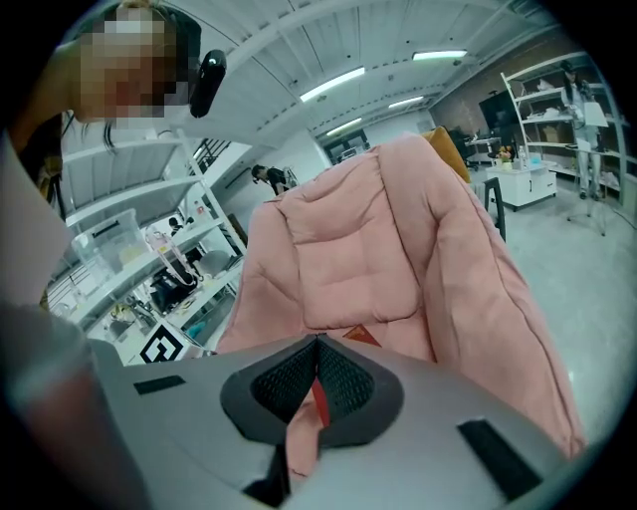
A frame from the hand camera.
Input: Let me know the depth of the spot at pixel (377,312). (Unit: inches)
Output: 14.6 in
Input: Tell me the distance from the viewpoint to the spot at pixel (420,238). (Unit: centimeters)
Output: 29.3 cm
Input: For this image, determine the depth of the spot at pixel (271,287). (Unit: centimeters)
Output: 45.9 cm
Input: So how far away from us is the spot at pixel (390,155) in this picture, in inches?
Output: 13.4 in
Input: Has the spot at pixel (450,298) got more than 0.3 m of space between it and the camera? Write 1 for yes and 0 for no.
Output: 0
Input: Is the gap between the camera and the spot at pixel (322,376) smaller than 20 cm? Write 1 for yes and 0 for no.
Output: 1
